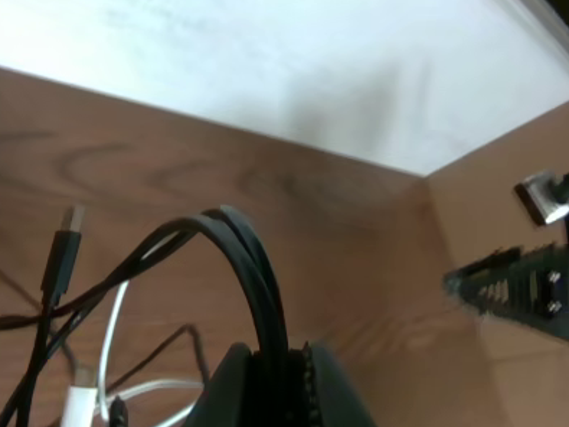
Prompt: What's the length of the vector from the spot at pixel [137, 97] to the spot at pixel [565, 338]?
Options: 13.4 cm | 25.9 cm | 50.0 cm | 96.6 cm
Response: 50.0 cm

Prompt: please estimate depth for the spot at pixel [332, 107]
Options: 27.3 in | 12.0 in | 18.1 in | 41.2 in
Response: 27.3 in

